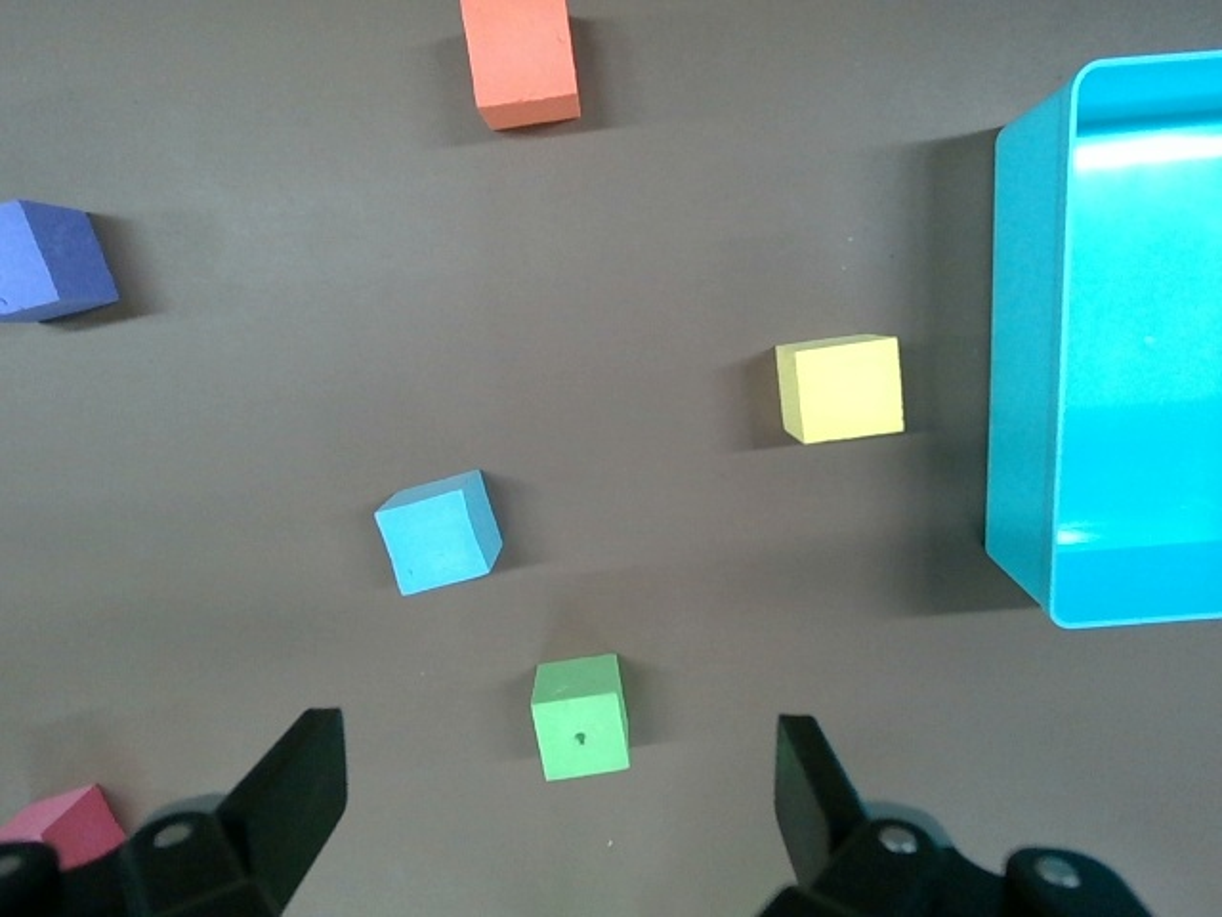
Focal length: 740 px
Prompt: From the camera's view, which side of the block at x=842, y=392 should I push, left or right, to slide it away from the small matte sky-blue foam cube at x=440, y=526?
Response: Left.

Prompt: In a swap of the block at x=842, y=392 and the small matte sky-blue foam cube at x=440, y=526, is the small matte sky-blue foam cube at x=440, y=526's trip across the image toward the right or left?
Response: Right.

